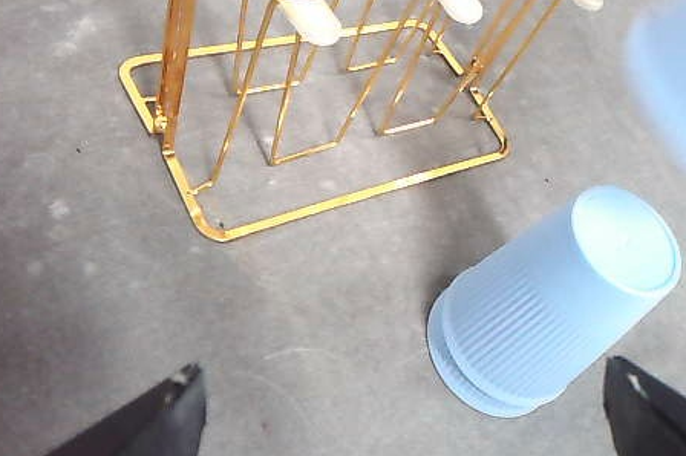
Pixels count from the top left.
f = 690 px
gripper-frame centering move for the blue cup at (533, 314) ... 0.056 metres right and 0.081 metres down.
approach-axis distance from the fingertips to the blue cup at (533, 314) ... 0.174 metres.
